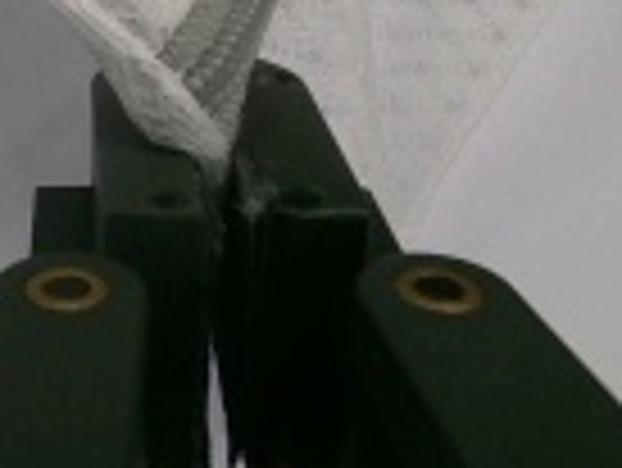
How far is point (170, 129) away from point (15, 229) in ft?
0.134

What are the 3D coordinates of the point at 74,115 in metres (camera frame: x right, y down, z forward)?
(-0.031, -0.016, 0.127)

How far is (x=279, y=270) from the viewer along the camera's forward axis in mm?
79

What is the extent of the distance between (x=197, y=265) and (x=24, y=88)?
0.058m

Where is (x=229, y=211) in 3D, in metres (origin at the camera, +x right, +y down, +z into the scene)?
(-0.007, -0.002, 0.086)

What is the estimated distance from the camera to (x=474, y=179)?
162 mm

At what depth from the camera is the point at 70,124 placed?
12.8 cm

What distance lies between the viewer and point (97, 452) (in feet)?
0.187

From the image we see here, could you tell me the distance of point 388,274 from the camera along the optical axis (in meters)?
0.076

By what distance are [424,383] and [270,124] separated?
34mm

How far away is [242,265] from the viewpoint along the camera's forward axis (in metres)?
0.081

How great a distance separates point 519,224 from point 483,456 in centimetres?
10.8

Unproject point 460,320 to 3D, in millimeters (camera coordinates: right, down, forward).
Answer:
(10, 6, 73)

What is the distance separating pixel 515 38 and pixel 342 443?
0.361 ft

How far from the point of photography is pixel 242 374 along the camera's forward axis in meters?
0.083

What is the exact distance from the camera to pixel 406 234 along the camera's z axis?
14.6 cm

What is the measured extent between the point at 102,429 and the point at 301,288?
25mm

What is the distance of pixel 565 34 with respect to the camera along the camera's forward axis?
180 mm
